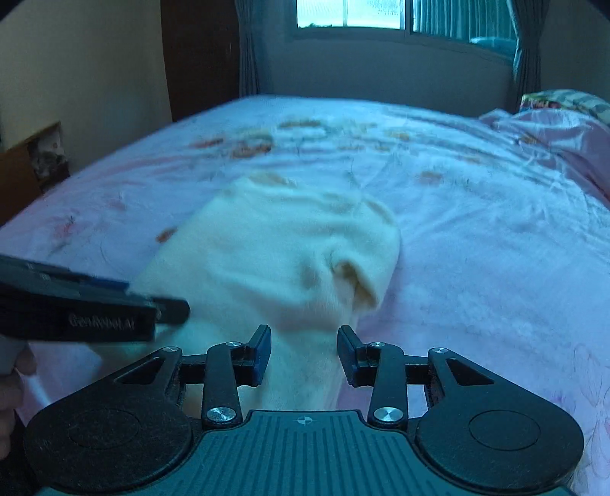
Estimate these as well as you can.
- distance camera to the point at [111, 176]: 0.54 metres
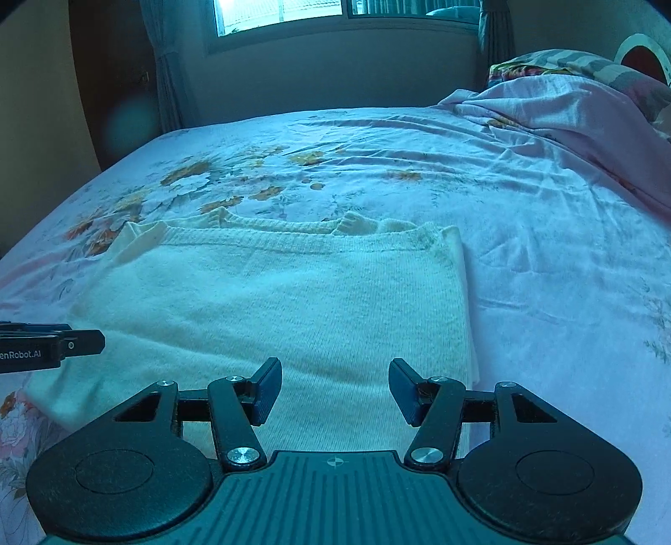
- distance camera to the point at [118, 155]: 1.90 metres
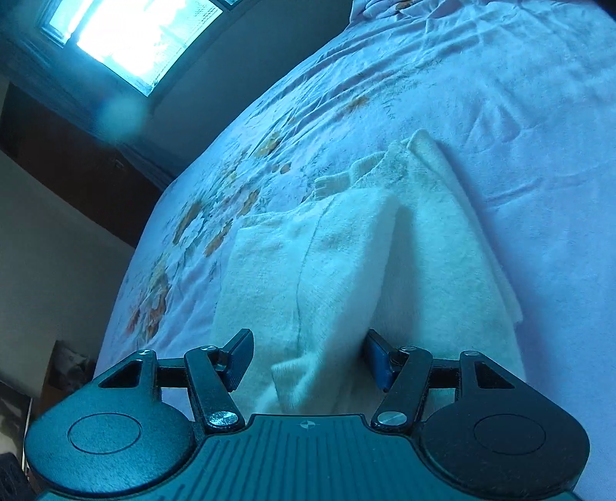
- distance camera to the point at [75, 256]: 1.98 metres
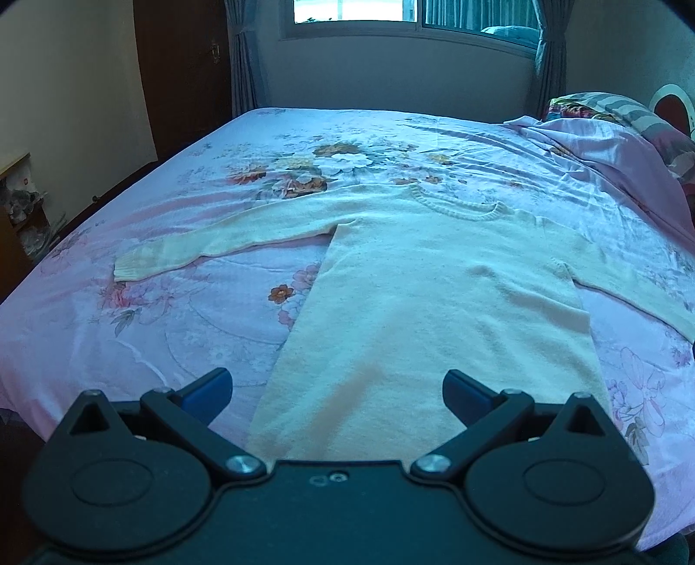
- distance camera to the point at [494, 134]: 0.99 metres
